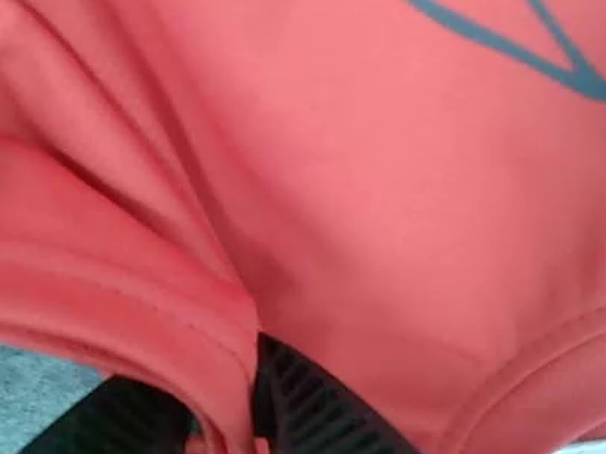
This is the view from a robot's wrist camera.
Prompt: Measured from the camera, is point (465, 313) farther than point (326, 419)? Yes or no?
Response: Yes.

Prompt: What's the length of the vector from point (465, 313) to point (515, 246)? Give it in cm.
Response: ~1.7 cm.

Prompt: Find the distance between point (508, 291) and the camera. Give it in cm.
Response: ~14.0 cm.

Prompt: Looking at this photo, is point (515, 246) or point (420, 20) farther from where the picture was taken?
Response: Point (515, 246).

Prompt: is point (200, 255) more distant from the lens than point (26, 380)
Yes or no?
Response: No.

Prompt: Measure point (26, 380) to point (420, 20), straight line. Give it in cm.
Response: ~11.6 cm.

